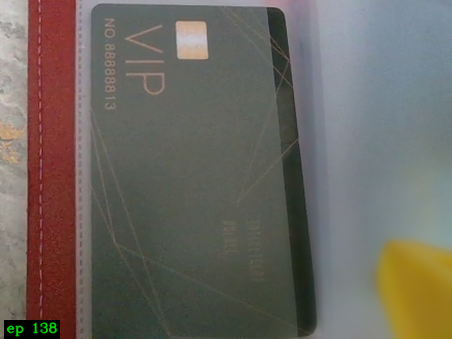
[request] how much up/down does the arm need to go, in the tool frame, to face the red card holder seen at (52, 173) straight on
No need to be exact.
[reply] 1 cm up
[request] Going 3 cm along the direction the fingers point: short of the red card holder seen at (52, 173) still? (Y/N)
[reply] N
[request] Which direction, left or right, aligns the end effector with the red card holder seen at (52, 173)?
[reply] Left
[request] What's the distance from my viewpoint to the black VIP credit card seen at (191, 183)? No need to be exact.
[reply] 11 cm
